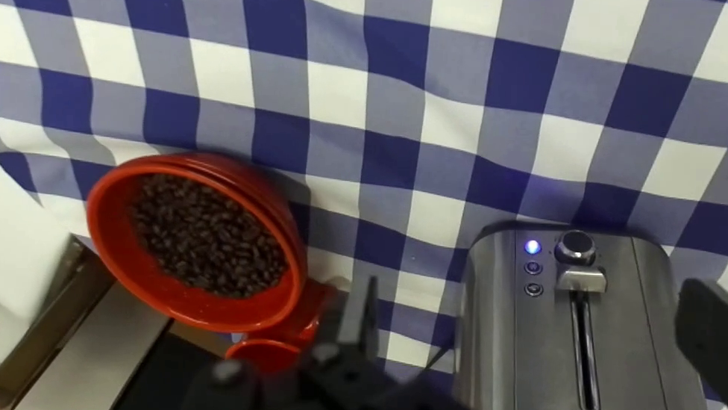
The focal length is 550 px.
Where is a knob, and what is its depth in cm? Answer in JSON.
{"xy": [576, 246], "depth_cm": 36.0}
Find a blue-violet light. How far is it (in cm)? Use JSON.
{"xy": [532, 246], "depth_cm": 37.8}
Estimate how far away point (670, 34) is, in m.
0.313
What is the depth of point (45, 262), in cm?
84.1
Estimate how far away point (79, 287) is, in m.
0.791
